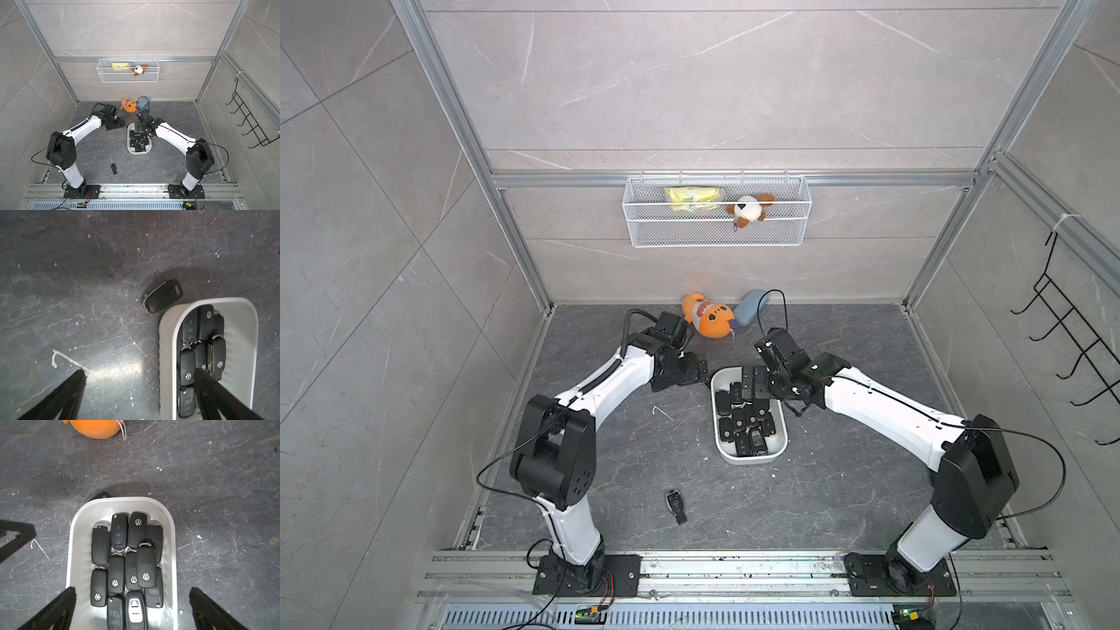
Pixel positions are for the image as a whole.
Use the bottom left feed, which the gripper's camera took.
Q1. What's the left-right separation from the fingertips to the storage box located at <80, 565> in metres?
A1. Close to 0.098 metres to the left.

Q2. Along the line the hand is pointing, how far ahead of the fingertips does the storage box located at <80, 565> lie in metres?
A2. 0.095 metres more.

